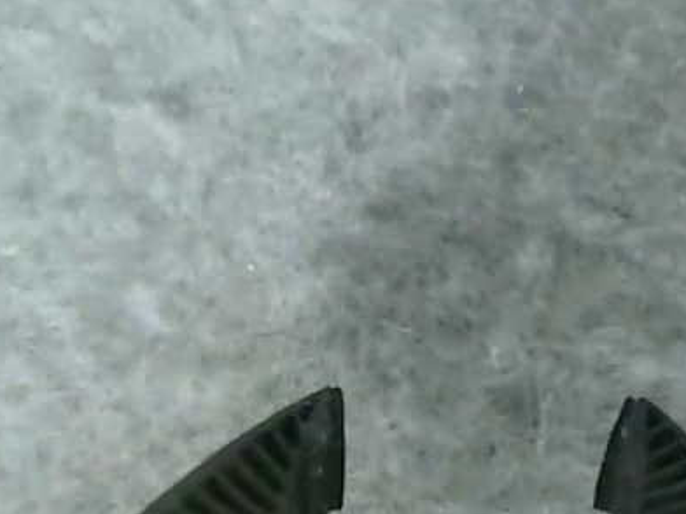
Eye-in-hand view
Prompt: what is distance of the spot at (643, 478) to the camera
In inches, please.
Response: 4.1 in

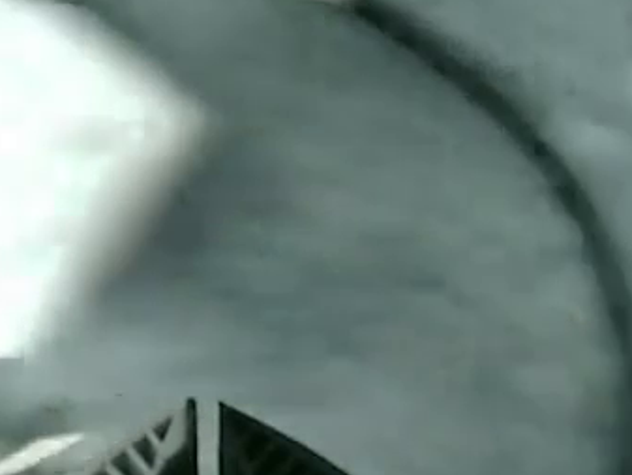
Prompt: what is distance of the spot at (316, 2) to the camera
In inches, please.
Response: 4.5 in

